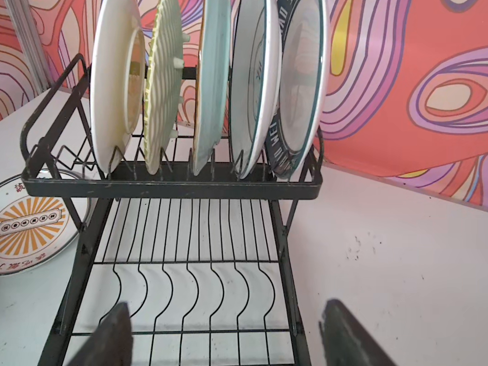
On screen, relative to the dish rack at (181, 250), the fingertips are lower.
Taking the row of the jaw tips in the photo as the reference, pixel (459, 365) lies below it.
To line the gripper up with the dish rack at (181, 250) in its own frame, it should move 5.9 centimeters left and 26.3 centimeters down.
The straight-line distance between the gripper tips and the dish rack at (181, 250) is 39.7 centimeters.
